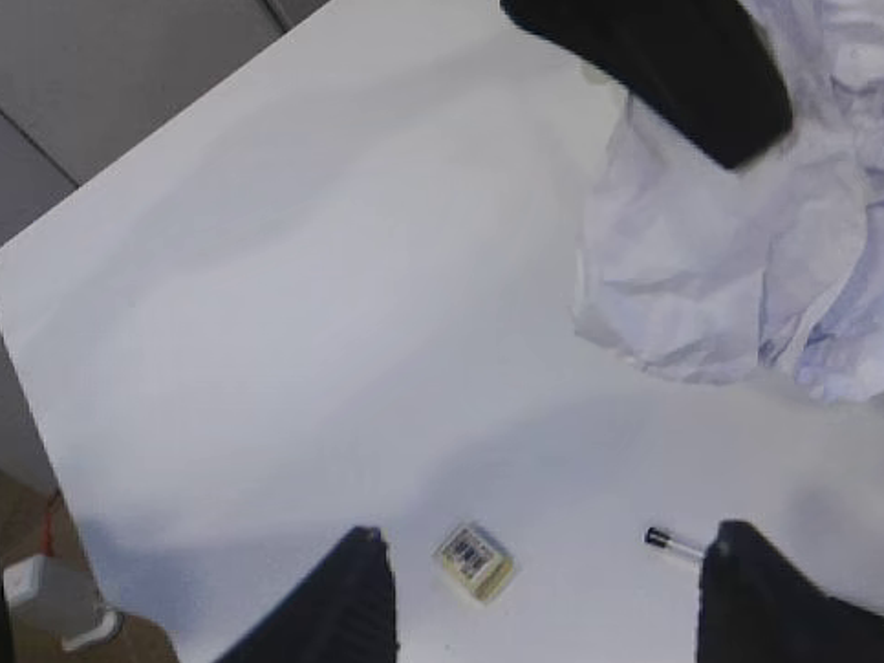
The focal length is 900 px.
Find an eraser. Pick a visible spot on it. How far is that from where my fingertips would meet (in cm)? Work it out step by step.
Where the fingertips would meet: pixel (540, 550), depth: about 12.1 cm
Eraser: pixel (474, 559), depth: about 43.2 cm
Forward = object depth - fingertip depth = 43.2 - 12.1 = 31.1 cm
Right of the fingertips: about -3.5 cm
Down from the fingertips: about 7.0 cm
Total distance = sqrt(forward^2 + right^2 + down^2) = sqrt(31.1^2 + (-3.5)^2 + 7.0^2) = 32.1 cm
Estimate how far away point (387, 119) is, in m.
0.69
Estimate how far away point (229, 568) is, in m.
0.50
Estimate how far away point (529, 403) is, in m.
0.49
